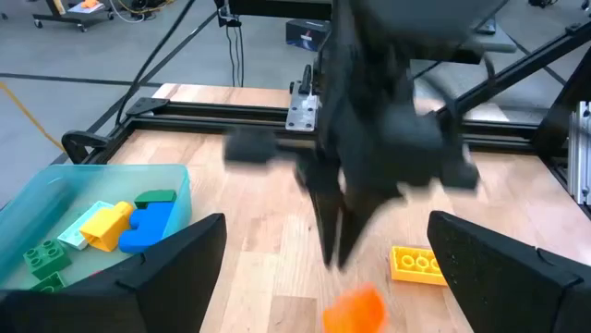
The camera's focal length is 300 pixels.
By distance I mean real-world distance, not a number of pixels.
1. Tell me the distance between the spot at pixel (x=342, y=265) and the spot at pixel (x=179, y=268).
185 millimetres
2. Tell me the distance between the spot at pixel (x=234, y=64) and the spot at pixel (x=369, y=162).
2806 millimetres
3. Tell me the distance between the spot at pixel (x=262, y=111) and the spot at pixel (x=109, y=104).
2100 millimetres
